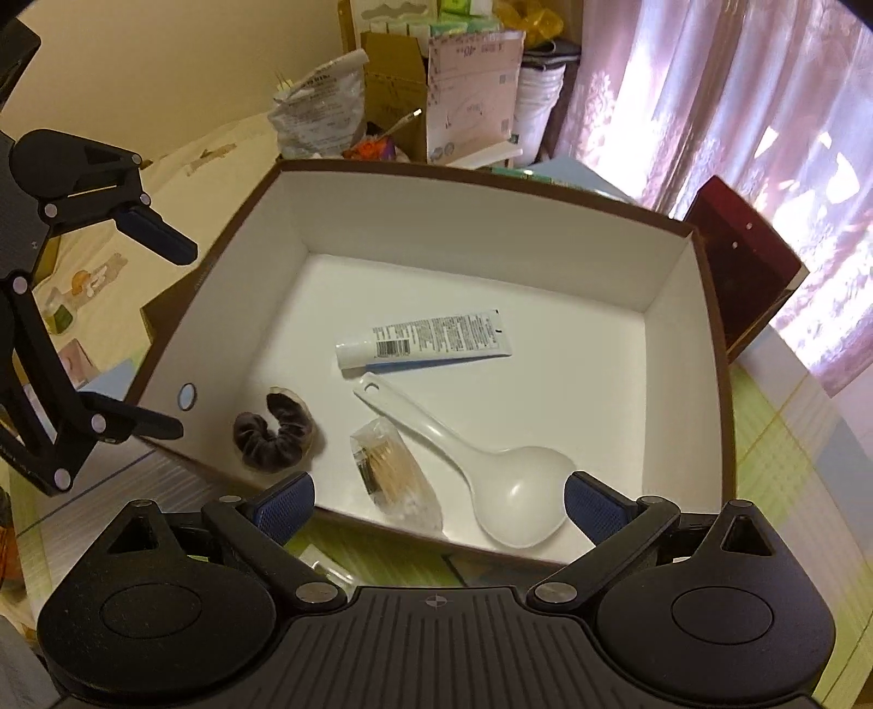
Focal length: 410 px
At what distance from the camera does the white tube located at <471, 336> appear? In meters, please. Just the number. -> 0.321
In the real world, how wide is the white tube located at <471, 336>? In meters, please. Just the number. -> 0.033
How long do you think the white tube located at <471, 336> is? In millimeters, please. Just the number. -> 134
